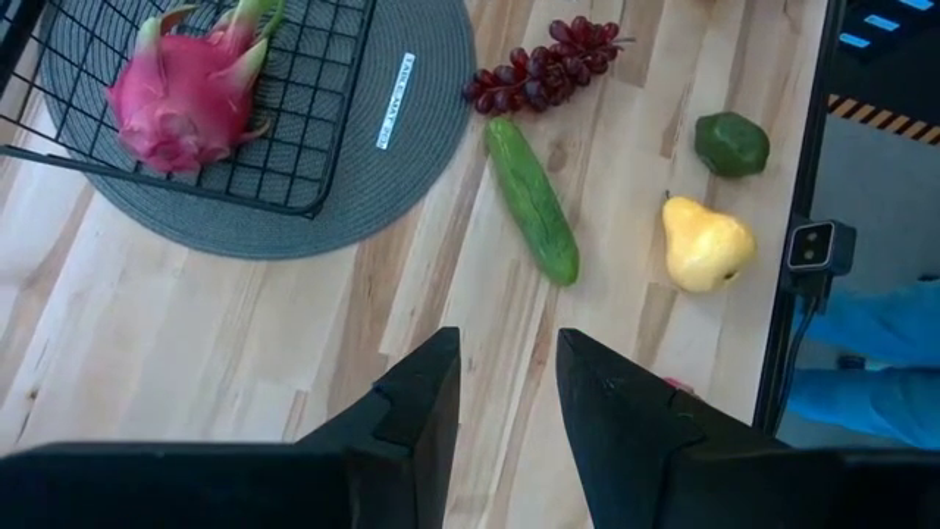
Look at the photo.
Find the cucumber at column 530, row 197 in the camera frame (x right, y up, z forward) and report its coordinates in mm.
[49, 61, 409]
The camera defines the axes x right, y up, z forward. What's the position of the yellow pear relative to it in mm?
[197, 24, 395]
